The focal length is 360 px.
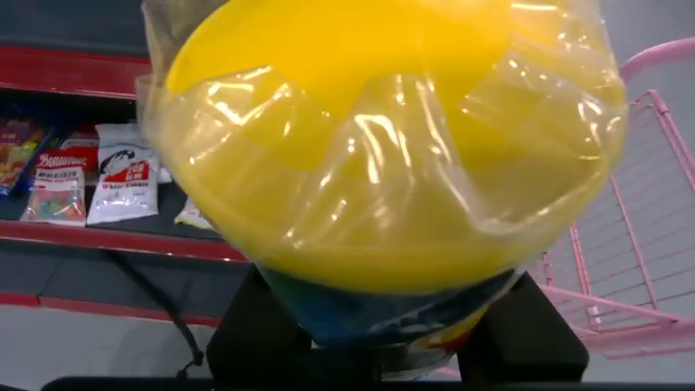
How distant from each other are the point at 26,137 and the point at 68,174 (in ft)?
0.557

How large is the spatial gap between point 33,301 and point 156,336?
38.9cm

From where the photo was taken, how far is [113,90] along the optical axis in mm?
359

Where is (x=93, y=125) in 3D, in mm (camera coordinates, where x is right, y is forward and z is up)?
(-601, 851, 169)

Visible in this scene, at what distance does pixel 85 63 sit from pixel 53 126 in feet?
2.031

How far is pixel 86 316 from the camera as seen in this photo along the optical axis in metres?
1.039

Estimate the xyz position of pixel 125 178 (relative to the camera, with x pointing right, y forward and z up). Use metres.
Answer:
(-0.448, 0.726, 0.035)

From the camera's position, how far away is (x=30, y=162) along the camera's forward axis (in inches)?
29.93

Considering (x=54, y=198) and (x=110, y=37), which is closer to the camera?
(x=110, y=37)

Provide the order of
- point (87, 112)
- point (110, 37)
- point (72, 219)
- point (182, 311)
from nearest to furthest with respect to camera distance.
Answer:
point (110, 37) < point (72, 219) < point (87, 112) < point (182, 311)

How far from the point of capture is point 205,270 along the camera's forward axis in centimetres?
107.5

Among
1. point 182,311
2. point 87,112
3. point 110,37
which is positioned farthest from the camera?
point 182,311

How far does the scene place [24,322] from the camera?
1031 mm

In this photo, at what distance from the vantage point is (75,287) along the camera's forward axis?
3.447 ft

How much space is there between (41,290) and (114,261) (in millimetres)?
205

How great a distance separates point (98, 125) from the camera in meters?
0.773

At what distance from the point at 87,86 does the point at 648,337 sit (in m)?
0.697

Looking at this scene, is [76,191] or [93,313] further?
[93,313]

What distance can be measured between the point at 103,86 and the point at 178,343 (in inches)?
33.85

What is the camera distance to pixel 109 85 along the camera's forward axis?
13.99 inches

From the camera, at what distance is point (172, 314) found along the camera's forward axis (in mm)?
1016

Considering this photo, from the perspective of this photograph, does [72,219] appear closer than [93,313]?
Yes

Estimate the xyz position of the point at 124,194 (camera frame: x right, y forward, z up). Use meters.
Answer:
(-0.445, 0.717, 0.002)
